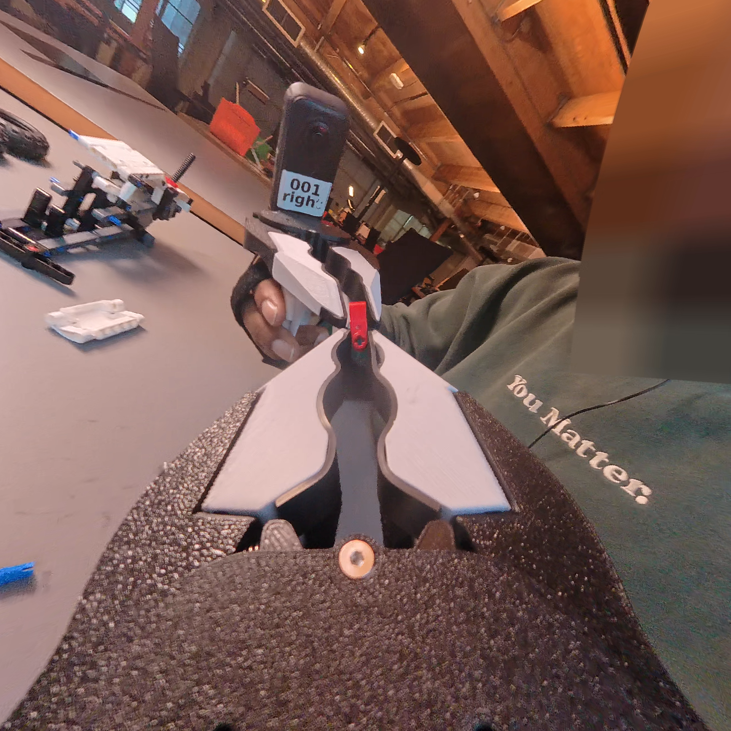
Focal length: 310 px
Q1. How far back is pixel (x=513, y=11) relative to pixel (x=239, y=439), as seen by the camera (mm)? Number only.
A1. 2639

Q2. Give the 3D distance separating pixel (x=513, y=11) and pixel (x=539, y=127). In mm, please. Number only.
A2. 1172

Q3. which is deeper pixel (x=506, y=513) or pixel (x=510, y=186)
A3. pixel (x=510, y=186)

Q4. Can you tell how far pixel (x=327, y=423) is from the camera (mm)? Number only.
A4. 85

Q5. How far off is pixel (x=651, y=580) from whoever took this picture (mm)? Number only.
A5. 176

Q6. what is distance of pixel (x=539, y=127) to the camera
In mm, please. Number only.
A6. 3569

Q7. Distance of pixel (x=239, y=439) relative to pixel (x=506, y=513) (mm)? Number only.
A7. 65

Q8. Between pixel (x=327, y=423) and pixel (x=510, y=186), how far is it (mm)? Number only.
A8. 5210

